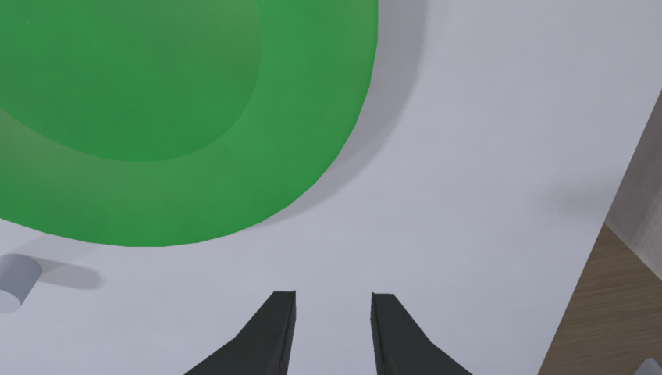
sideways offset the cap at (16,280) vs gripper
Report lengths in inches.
Left: 7.5 in
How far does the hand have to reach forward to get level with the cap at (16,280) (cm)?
About 9.8 cm
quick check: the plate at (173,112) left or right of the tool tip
Left
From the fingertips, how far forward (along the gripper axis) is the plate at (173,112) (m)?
About 0.092 m
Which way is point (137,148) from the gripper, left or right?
Left
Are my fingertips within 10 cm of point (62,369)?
Nope
